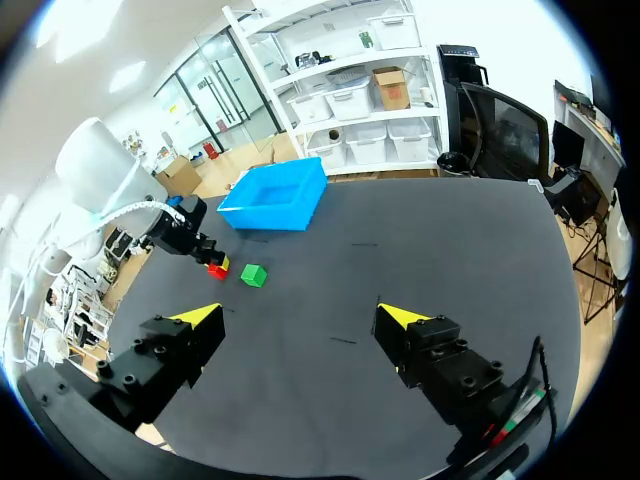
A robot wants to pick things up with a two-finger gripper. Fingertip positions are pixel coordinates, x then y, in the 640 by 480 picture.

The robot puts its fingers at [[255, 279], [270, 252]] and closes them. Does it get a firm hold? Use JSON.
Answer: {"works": false, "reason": "finger_hits_object"}

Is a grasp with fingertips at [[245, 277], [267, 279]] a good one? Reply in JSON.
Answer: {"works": true}

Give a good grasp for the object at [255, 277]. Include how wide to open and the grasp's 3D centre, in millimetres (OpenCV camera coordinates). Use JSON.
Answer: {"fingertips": [[255, 263], [256, 296]], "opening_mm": 76, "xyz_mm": [-96, 81, 372]}

